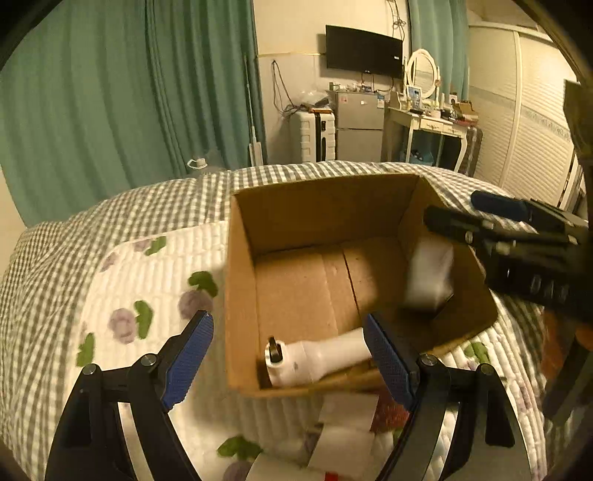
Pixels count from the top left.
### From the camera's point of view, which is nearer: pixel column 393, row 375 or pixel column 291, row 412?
pixel column 393, row 375

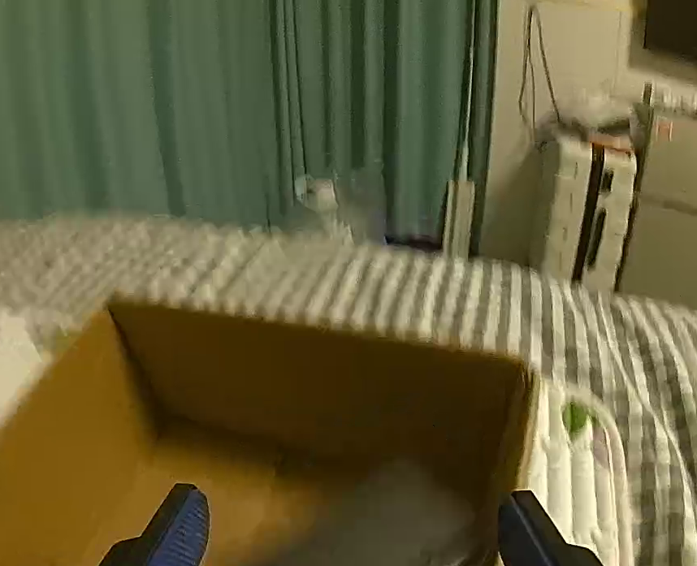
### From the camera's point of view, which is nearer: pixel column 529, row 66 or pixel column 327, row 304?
pixel column 327, row 304

